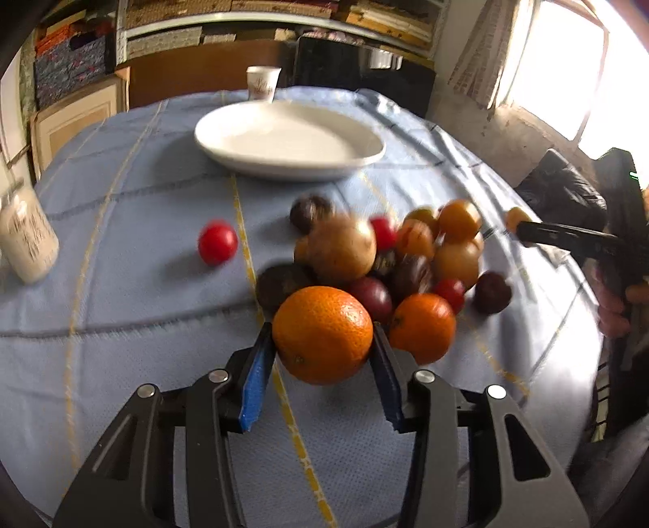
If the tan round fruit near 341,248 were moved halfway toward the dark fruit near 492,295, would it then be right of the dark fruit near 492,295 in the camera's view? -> no
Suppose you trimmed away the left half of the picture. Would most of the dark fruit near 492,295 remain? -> yes
